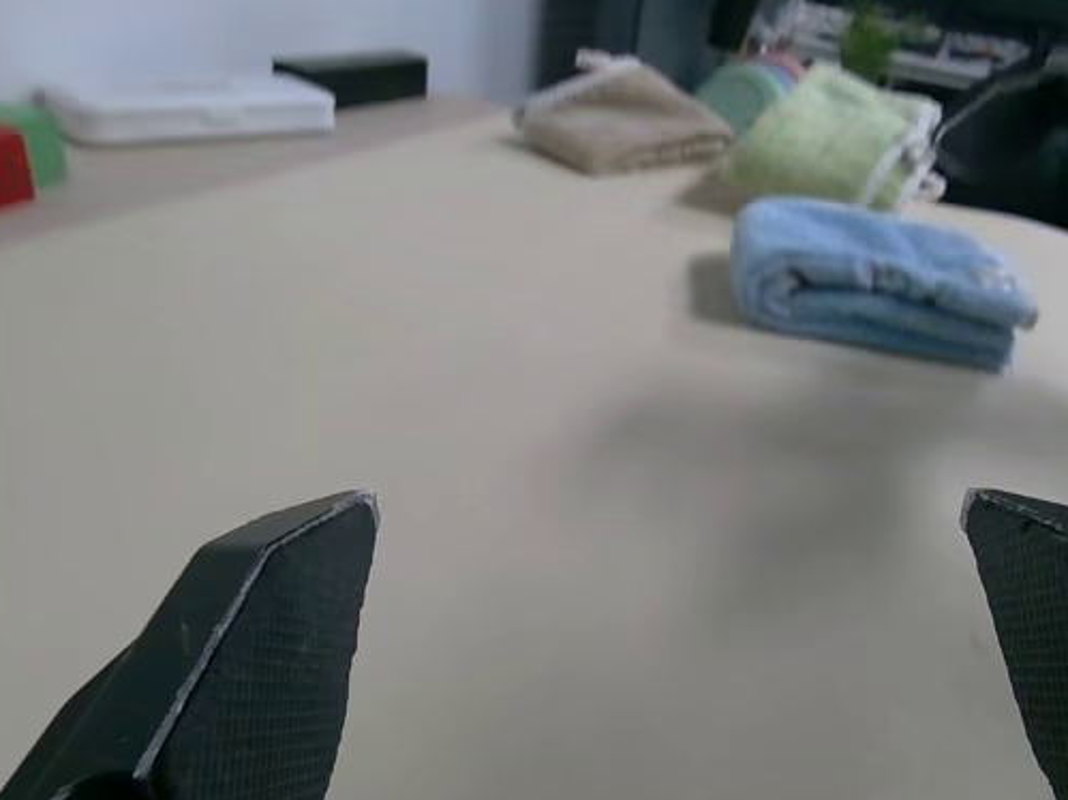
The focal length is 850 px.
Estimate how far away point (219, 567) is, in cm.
7.3
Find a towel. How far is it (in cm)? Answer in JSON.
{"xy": [842, 272], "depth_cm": 42.5}
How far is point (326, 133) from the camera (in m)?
0.69
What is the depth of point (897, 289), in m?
0.43
